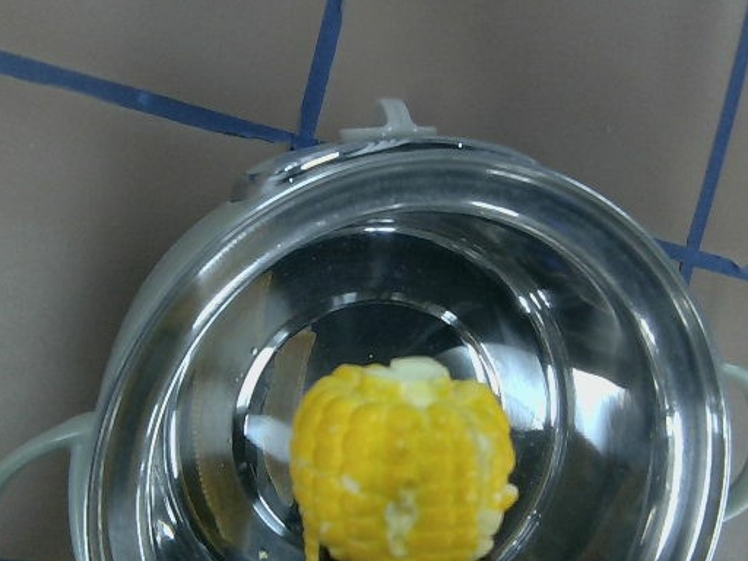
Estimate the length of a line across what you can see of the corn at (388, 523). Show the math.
True size: about 4.5 cm
Opposite edges: (304, 530), (501, 514)
Apparent size = sqrt((501 - 304)^2 + (530 - 514)^2) = 198 px
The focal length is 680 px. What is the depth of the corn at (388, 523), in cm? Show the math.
Distance from the camera = focal length * true size / apparent size = 680 * 4.5 / 198 = 15.5 cm
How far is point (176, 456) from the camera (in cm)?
28.5
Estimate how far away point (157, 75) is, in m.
0.32
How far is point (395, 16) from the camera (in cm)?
34.2
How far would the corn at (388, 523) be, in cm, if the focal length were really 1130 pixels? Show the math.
Distance from the camera = focal length * true size / apparent size = 1130 * 4.5 / 198 = 25.7 cm
